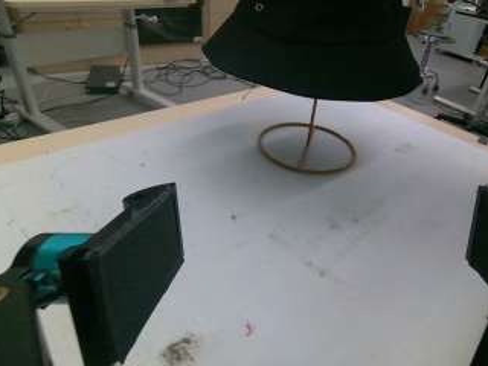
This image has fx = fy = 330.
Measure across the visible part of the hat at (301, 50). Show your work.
True size ≈ 25.8 cm
Opposite edges: (203, 50), (409, 50)
Size in the image = 409 - 203 = 206 px
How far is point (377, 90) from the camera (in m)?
0.37
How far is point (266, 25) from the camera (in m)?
0.37
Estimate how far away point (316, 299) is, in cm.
30.5
